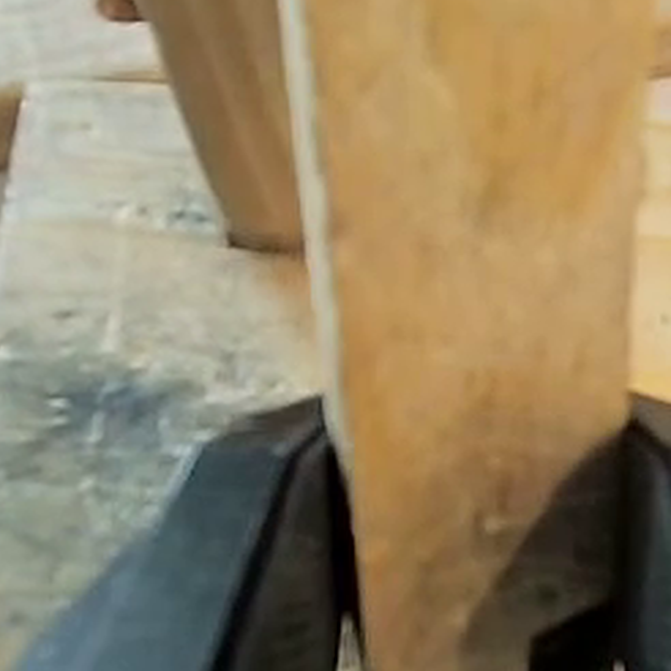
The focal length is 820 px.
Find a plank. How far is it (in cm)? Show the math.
Position in the image: (470, 15)
Edges: (304, 210), (634, 210)
Span in pixels = 634 - 304 = 330 px
Real span: about 2.9 cm
Depth = focal length * real span / span in pixels = 820 * 2.9 / 330 = 7.2 cm
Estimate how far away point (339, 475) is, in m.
0.08
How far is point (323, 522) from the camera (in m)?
0.08
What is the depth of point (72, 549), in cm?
10.1
